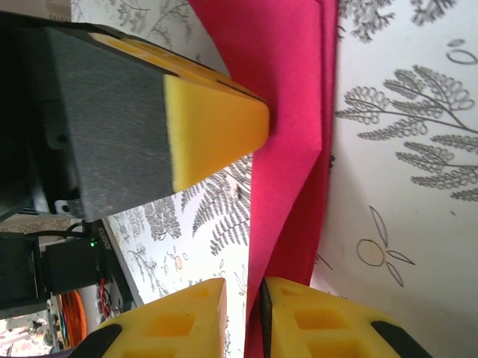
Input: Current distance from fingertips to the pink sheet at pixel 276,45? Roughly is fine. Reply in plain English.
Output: The Euclidean distance from the gripper fingertips to the pink sheet at pixel 276,45 is 0.08 metres.
